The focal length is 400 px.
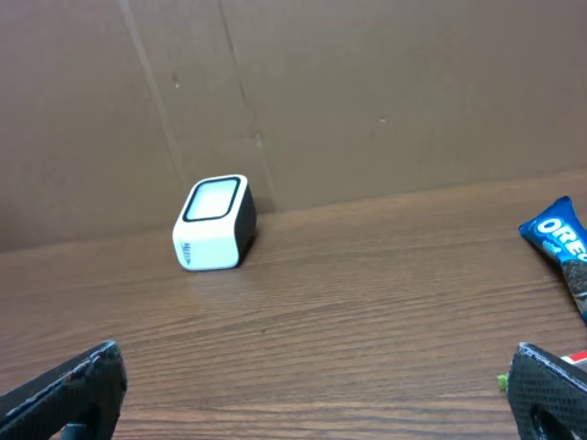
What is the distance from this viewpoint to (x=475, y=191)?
576 mm

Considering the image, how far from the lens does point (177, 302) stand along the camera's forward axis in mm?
490

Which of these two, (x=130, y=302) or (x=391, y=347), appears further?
(x=130, y=302)

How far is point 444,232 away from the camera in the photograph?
1.606ft

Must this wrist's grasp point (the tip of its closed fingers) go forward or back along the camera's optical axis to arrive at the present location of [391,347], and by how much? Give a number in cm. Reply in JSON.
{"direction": "forward", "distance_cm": 24.7}

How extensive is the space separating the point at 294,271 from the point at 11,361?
0.33 m

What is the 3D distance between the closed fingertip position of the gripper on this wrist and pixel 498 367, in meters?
0.27

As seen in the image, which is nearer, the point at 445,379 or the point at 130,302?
the point at 445,379

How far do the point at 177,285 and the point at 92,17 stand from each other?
42.2cm

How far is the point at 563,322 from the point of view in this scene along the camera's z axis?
12.59 inches

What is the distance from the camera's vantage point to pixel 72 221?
764 millimetres

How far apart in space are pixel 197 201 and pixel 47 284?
0.902ft

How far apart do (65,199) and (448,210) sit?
66.5 centimetres

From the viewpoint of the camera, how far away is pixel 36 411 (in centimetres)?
6.9

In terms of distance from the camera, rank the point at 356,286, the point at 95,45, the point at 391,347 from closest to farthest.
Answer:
the point at 391,347 < the point at 356,286 < the point at 95,45

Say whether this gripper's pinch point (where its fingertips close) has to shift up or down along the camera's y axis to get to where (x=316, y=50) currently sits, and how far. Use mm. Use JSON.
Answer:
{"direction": "up", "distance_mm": 281}

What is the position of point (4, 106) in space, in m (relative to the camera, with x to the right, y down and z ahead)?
(-0.484, -0.190, 0.686)

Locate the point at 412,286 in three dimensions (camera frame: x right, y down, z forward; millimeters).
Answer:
(125, 70, 409)

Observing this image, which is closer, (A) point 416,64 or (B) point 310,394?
(B) point 310,394

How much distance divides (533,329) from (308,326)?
0.20m

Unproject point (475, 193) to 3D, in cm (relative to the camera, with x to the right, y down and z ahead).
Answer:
(26.7, -3.9, 56.8)

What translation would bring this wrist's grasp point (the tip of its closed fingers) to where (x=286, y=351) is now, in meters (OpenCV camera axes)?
(-0.011, 0.088, 0.275)

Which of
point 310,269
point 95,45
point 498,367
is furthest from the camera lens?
point 95,45

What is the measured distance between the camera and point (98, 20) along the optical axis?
1.978 ft

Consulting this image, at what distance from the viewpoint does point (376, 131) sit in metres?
0.61

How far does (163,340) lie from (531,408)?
40.4 cm

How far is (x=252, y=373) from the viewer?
0.35 metres
